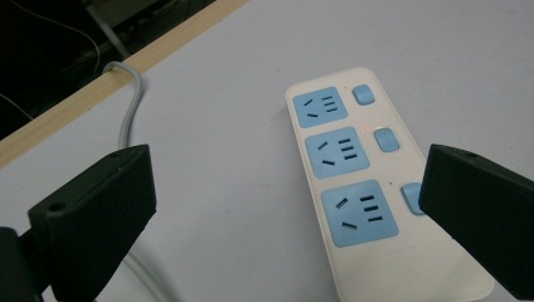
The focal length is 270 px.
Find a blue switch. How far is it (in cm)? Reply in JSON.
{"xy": [386, 140], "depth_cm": 17.4}
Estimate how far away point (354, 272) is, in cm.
13.6
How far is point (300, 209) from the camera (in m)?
0.19
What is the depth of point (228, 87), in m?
0.28
